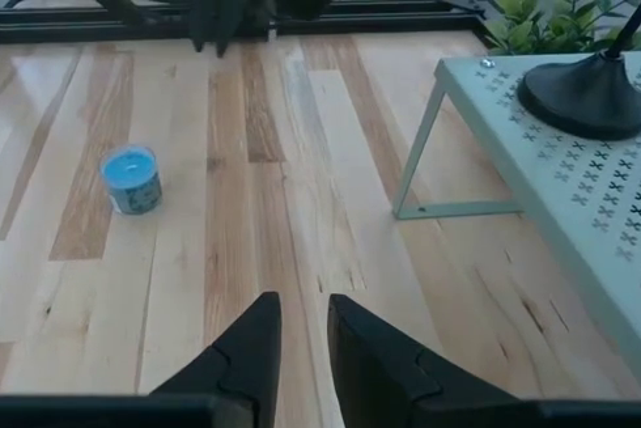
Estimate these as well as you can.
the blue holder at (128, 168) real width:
4.5 cm
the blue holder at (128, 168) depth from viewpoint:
37.9 cm
